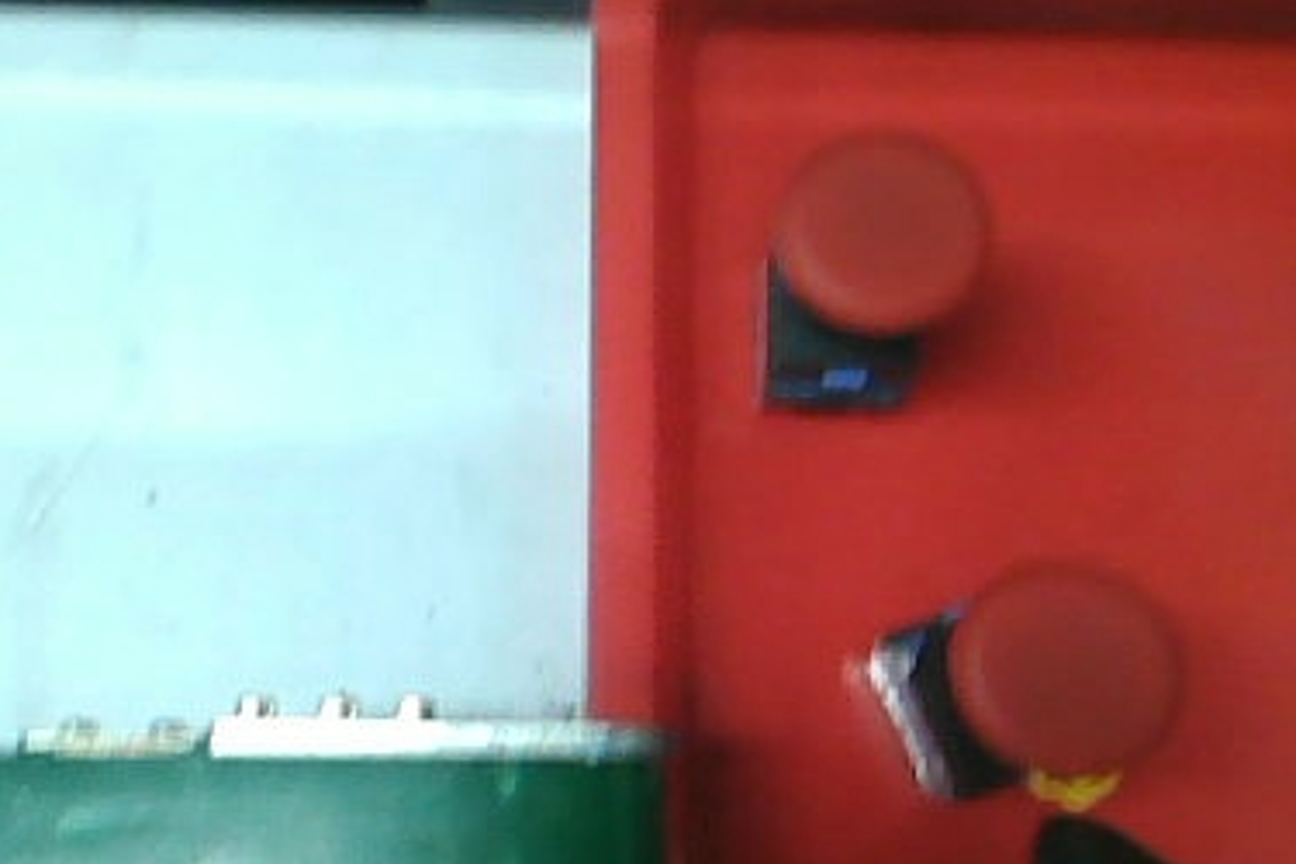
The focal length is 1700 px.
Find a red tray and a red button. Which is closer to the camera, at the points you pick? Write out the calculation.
Red tray: pixel (1266, 364), depth ≈ 36.9 cm
Red button: pixel (883, 216), depth ≈ 30.0 cm
Depths: 30.0 < 36.9
Closer to the camera: red button
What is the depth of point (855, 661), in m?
0.356
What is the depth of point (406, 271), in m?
0.379
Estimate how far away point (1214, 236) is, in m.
0.375
